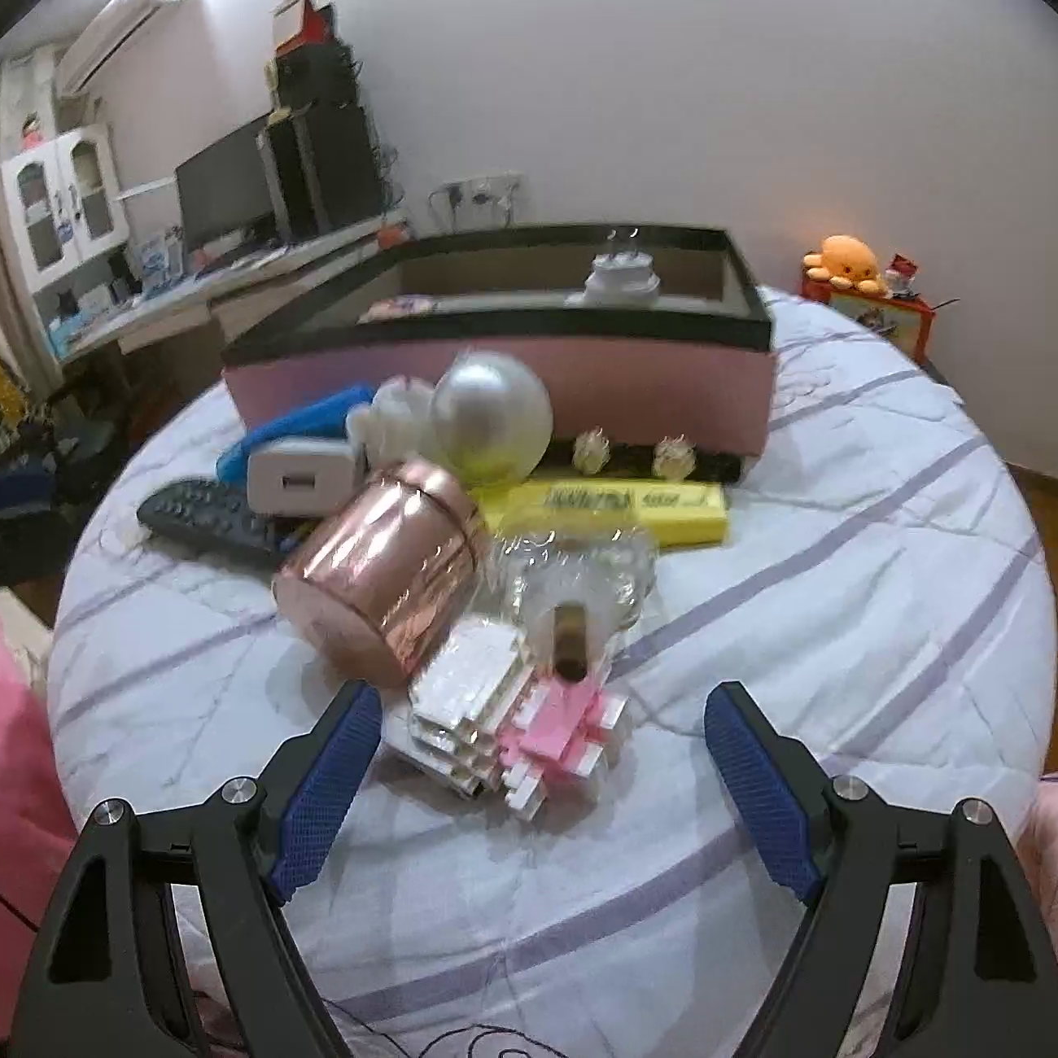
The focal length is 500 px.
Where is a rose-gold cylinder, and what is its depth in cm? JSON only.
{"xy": [376, 585], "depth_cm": 11.7}
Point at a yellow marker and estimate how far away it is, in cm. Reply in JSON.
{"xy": [679, 512], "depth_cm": 15.6}
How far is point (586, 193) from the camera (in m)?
1.03
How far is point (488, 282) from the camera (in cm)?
36.8
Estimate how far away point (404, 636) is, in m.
0.12
